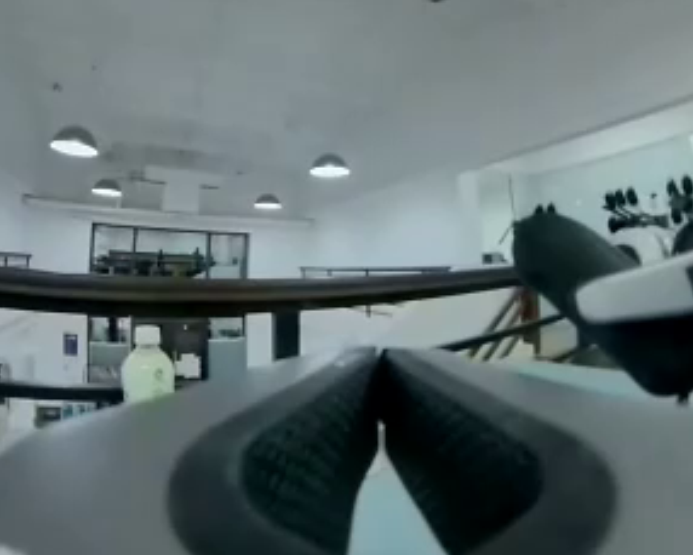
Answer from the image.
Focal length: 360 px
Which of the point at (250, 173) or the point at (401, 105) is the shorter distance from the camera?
The point at (401, 105)
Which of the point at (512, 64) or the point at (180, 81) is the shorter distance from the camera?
The point at (512, 64)
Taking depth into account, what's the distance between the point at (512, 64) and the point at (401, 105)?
1.86 m
